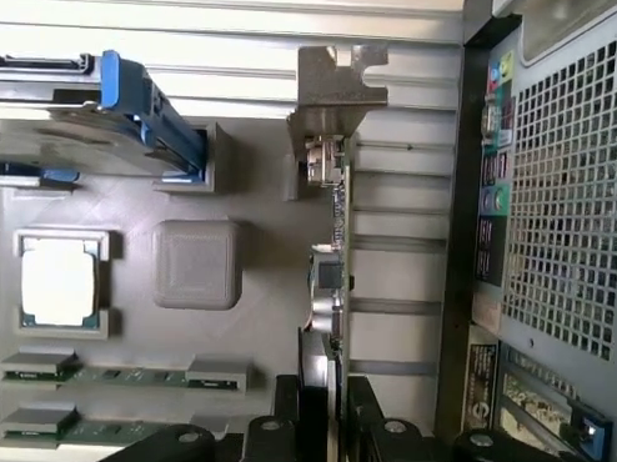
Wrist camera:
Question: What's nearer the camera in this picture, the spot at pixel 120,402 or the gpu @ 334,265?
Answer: gpu @ 334,265

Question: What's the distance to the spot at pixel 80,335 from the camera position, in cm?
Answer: 28.4

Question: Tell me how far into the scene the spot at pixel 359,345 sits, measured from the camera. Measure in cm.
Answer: 30.8

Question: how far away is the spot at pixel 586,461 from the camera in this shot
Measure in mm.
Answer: 171

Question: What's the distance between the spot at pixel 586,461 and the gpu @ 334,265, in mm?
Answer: 115

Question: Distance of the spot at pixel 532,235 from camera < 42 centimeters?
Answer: yes

